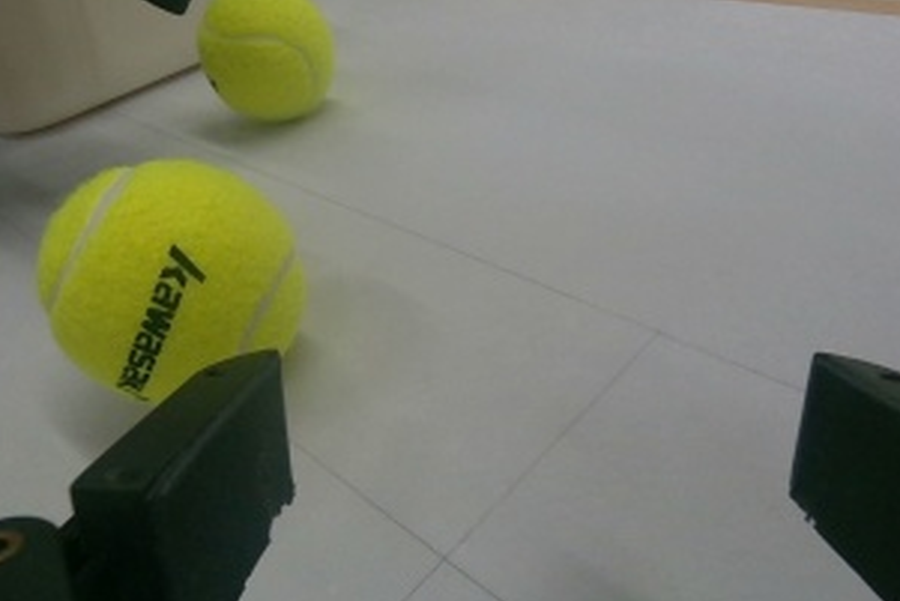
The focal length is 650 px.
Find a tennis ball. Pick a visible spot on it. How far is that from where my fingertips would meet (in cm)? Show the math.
Where the fingertips would meet: at (531, 393), depth ≈ 11.2 cm
Tennis ball: at (171, 279), depth ≈ 15.3 cm
Forward = object depth − fingertip depth = 15.3 − 11.2 = 4.1 cm
Right of the fingertips ≈ -8.1 cm
Down from the fingertips ≈ -2.4 cm
Distance = √(forward² + right² + down²) = √(4.1² + (-8.1)² + (-2.4)²) = 9.4 cm
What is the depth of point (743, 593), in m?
0.133
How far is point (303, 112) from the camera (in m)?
0.334
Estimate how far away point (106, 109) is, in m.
0.382
